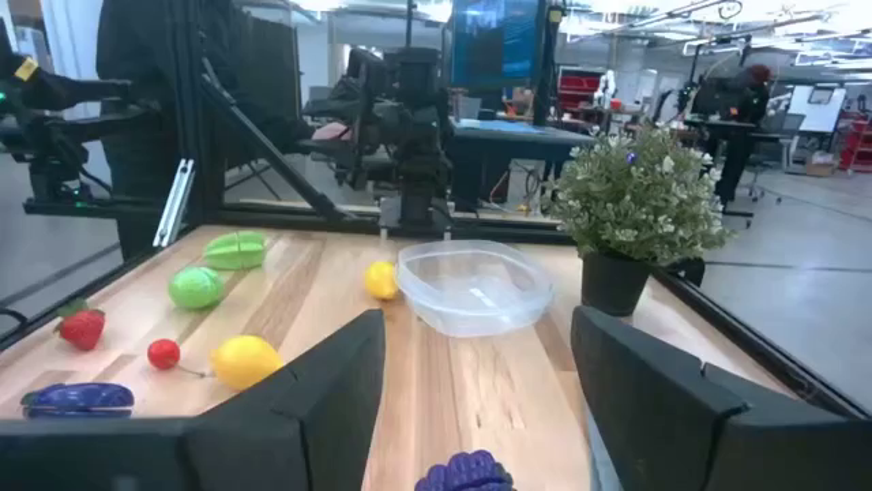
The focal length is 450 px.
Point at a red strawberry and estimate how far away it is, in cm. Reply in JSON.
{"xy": [79, 328], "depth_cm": 39.0}
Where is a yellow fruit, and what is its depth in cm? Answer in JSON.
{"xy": [247, 360], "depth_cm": 34.5}
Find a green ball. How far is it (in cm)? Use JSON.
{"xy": [195, 285], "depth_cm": 45.8}
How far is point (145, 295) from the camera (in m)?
0.50
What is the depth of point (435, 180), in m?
0.73
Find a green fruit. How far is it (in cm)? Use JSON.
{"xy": [237, 250], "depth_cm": 56.8}
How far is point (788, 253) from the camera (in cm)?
337.9
